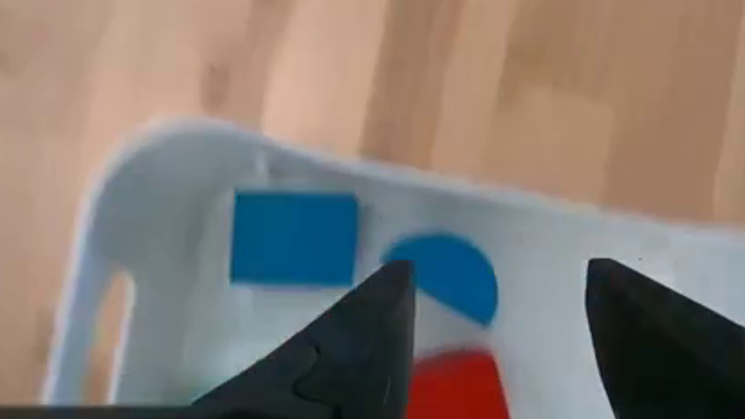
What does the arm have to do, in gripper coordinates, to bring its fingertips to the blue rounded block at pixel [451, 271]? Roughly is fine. Left by 1 centimetre / down by 5 centimetres / forward by 10 centimetres
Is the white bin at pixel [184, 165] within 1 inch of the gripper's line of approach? No
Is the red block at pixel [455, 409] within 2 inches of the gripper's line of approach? No
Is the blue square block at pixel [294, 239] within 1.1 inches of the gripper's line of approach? No
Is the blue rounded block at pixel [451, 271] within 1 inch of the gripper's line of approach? No
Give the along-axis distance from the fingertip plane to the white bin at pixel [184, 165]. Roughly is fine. 5 centimetres
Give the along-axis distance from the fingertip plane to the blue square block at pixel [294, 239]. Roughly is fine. 7 centimetres
